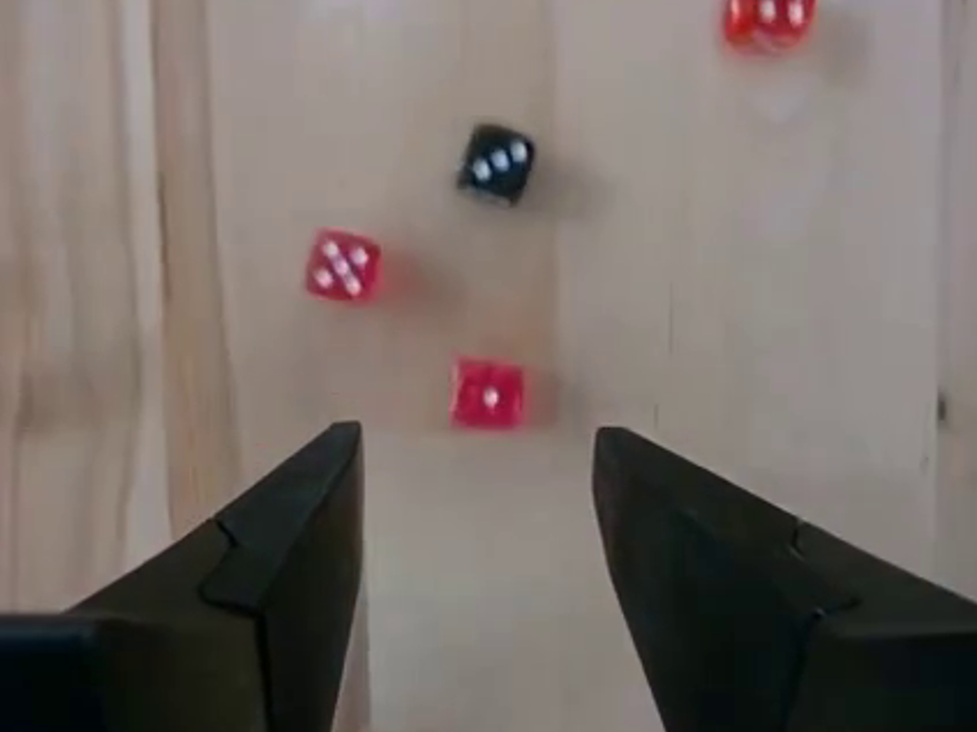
If the photo were flipped upside down, which of the orange-red die at (770, 8) or the red die at (488, 393) would end up nearer the bottom edge?
the orange-red die
For a person standing opposite the camera and facing it, which side of the black die at (497, 162) is the orange-red die at (770, 8) on from their point of view, right or left?
left
Would moving the orange-red die at (770, 8) a bit to the left, as the camera sees it, bring it sideways closer to the red die at (488, 393)?
yes
